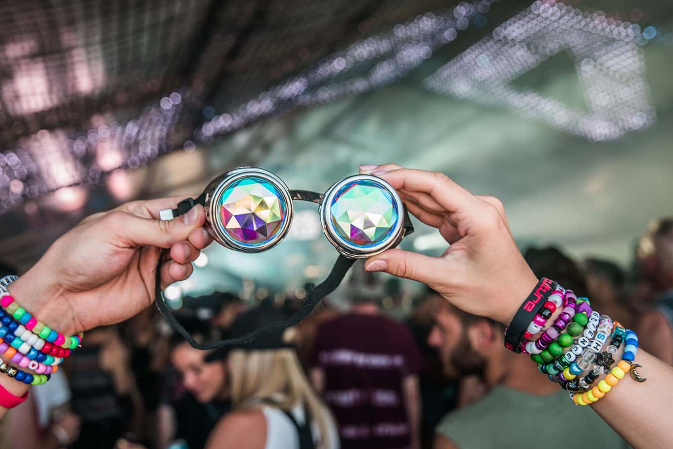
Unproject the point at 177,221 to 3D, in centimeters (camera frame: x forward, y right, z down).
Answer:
(101, -29, 0)

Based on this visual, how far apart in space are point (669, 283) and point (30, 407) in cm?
313

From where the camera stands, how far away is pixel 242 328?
2.35 m

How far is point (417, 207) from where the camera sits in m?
1.14

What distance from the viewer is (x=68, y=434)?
8.07ft

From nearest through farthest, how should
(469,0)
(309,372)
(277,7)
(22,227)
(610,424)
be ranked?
(610,424) < (277,7) < (309,372) < (469,0) < (22,227)

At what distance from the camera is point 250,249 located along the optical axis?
998 mm

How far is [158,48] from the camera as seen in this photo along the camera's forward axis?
10.1 feet

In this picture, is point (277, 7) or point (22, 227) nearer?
point (277, 7)

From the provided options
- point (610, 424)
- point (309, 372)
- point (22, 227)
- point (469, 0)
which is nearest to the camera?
point (610, 424)

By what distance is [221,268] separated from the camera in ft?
23.2

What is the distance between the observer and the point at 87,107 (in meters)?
3.53

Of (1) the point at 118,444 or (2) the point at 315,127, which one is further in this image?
(2) the point at 315,127

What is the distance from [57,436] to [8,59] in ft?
5.76

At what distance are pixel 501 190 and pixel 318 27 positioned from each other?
11.2ft

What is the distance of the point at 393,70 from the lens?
5.62 m

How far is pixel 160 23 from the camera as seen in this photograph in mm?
2800

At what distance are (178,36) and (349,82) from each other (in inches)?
101

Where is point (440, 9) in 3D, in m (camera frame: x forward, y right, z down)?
(4.44, 0.82, -1.70)

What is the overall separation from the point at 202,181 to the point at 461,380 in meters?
3.94

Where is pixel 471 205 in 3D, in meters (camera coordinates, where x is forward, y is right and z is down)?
(0.99, 0.24, -0.03)

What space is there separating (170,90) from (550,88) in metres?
4.15

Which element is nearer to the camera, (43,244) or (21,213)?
(21,213)
